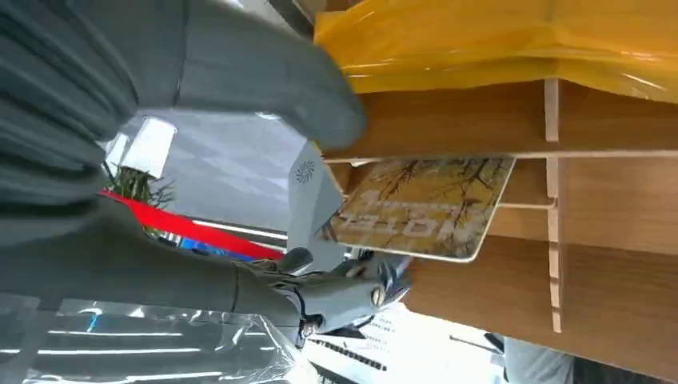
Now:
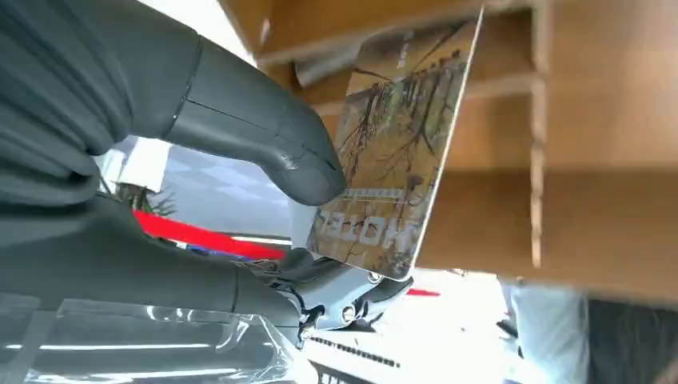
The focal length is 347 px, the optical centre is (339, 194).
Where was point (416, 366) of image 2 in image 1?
[404, 370]
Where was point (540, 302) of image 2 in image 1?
hidden
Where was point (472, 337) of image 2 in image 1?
[460, 346]
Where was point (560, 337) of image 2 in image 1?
[547, 363]
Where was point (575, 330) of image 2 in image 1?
[561, 359]
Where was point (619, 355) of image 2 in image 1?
out of view
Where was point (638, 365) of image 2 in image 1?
out of view
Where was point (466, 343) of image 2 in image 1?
[453, 352]
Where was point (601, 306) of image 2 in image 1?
hidden
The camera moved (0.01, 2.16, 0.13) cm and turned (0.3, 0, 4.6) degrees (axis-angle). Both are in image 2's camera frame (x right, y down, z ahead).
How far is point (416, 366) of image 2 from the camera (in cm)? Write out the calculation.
Same point in image 1: (404, 370)
Lens distortion: small
Corrected for the turn = (404, 370) rotated by (-0.3, 0, -4.6) degrees = (418, 366)
Shift in x = 418 − 416 = 2 px, too small to triangulate
Depth ≈ 425.7 cm
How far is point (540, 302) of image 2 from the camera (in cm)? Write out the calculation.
Same point in image 1: hidden, so can't triangulate
Depth ≈ 61.4 cm
